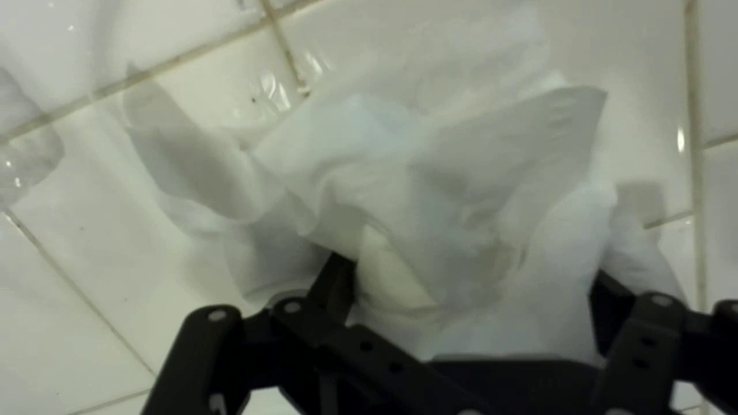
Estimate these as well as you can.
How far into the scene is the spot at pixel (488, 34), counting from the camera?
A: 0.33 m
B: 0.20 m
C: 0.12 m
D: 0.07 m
C
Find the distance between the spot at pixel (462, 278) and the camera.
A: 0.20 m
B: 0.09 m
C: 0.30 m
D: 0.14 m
D
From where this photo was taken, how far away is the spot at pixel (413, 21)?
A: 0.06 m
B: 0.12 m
B
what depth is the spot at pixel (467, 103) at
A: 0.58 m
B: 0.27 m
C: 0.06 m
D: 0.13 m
D
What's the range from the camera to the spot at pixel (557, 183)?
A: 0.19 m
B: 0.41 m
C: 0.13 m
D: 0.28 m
C
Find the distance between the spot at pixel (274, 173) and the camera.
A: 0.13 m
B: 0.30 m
A
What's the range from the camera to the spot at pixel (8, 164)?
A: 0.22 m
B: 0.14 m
B
